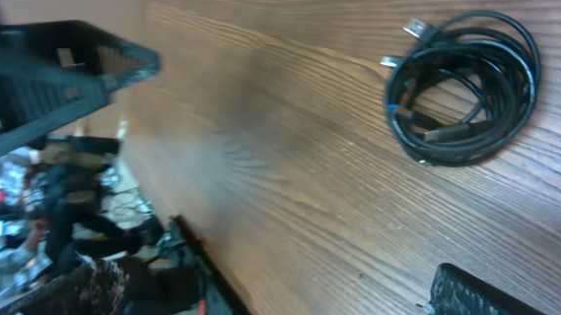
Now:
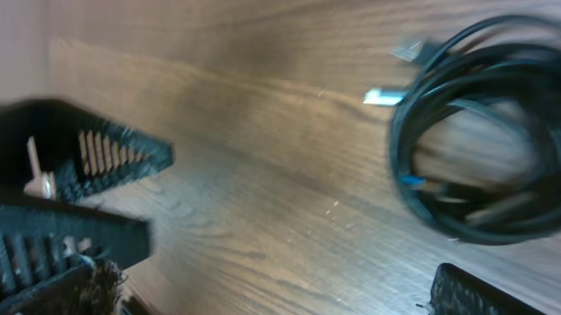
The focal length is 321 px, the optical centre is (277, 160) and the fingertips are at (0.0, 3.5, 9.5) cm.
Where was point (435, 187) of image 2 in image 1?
[406, 112]
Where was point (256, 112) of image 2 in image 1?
[306, 72]
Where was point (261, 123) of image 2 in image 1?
[308, 80]
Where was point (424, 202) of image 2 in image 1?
[398, 122]
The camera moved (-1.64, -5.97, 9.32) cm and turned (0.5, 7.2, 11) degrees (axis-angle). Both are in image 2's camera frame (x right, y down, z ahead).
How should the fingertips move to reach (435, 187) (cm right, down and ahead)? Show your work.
In image 1: (406, 112)
Lens distortion: small
Corrected for the turn = (406, 112) rotated by (-0.5, -7.2, -11) degrees = (351, 98)
Parallax in y = 98 - 187 = -89 px
Pixels from centre = 98 - 160 = -62 px
Depth = (focal length * move down - pixels from centre * move ahead) / parallax = (321 * (-5.97) - (-62) * 9.32) / (-89) = (-1916.37 - (-577.84)) / (-89) = -1338.53 / (-89) = 15.0 cm
Right of the camera = (x - centre x) * depth / focal length = (435 - 277) * 15.0 / 321 = 7.4 cm
Down from the camera = (y - centre y) * depth / focal length = (187 - 160) * 15.0 / 321 = 1.3 cm
From the fingertips = (right, down, depth) - fingertips = (7.4, 1.3, 15.0) - (0.0, 3.5, 9.5) = (7.4, -2.2, 5.5) cm
If I closed now, would that point be between the fingertips? no
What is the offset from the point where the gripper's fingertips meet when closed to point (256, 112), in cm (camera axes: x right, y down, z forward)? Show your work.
In image 1: (306, 72)
Lens distortion: small
Corrected for the turn = (306, 72) rotated by (-0.5, -7.2, -11) degrees = (249, 75)
Parallax in y = 75 - 112 = -37 px
Pixels from centre = 75 - 160 = -85 px
Depth = (focal length * move down - pixels from centre * move ahead) / parallax = (321 * (-5.97) - (-85) * 9.32) / (-37) = (-1916.37 - (-792.2)) / (-37) = -1124.17 / (-37) = 30.4 cm
Right of the camera = (x - centre x) * depth / focal length = (256 - 277) * 30.4 / 321 = -2.0 cm
Down from the camera = (y - centre y) * depth / focal length = (112 - 160) * 30.4 / 321 = -4.5 cm
From the fingertips = (right, down, depth) - fingertips = (-2.0, -4.5, 30.4) - (0.0, 3.5, 9.5) = (-2.0, -8.0, 20.9) cm
If I closed now, would that point be between the fingertips? no
